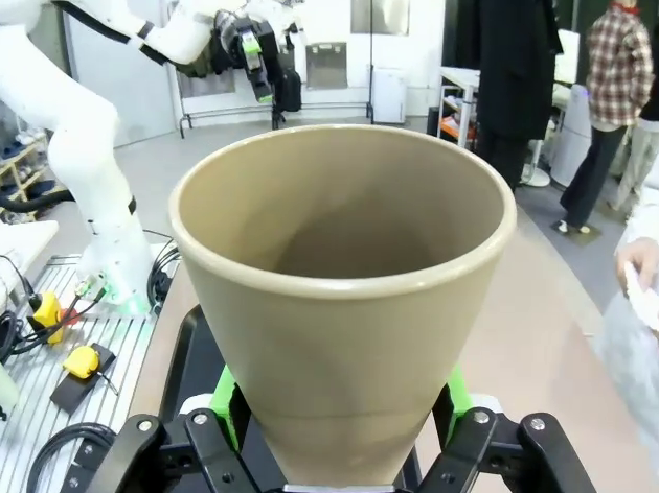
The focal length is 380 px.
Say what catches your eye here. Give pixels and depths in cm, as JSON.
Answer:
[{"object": "lifted cup", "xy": [341, 308], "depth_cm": 5.9}, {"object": "tray", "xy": [194, 356], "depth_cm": 43.5}]

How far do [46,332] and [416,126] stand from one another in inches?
150.63

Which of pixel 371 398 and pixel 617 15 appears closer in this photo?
pixel 371 398

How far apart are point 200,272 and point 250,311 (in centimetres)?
1.2

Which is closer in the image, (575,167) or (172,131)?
(575,167)

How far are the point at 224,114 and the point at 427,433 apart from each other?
4.029 metres

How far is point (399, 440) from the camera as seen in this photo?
10.1 cm

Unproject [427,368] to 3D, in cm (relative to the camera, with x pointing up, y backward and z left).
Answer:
(-2.6, -7.7, -2.1)

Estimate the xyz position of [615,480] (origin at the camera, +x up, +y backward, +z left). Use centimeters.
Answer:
(-25.1, -26.4, -30.9)

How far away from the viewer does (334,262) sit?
0.456ft

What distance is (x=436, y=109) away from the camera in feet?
10.504

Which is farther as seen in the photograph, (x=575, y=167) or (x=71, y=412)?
(x=575, y=167)

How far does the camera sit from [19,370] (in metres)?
0.546

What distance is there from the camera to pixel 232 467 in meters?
0.081

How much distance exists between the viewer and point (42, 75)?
0.440m

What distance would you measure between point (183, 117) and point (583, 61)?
384.1cm

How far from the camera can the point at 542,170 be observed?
9.367 ft

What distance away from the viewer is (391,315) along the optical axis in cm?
6.1
